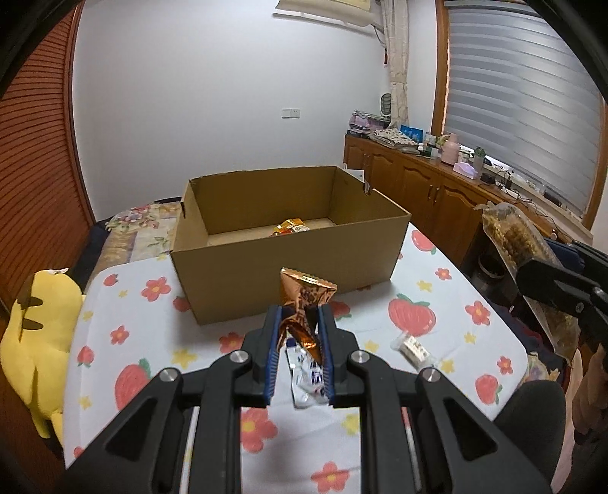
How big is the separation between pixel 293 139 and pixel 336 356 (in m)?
2.18

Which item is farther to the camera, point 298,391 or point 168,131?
point 168,131

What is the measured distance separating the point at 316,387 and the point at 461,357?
0.21m

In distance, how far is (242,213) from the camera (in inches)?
17.85

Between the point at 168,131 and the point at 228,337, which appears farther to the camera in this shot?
the point at 168,131

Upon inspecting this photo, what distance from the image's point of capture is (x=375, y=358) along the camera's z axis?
0.251 ft

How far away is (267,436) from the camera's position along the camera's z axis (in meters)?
0.17

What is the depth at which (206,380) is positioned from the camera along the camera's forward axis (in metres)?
0.06

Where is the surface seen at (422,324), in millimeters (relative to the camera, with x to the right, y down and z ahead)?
(174, 105, 293)

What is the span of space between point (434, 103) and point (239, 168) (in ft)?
5.99

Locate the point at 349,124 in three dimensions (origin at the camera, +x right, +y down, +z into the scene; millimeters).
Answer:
(472, -1268, 2054)

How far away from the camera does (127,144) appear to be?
4.516ft

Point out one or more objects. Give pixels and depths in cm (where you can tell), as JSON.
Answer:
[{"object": "bench", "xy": [448, 365], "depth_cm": 23.4}, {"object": "copper foil snack packet", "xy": [306, 300], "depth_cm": 12.4}, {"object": "yellow plush toy", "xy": [34, 342]}, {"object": "small wrapped bar", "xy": [414, 348], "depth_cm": 24.7}, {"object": "white wrapper", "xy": [308, 374], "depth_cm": 22.1}]

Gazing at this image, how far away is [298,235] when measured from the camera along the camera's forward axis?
24.5cm

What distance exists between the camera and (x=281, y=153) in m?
2.02

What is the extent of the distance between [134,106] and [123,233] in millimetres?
1253

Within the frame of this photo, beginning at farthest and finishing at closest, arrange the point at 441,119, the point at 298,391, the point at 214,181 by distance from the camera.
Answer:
the point at 441,119, the point at 214,181, the point at 298,391

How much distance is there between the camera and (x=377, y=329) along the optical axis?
0.29 meters
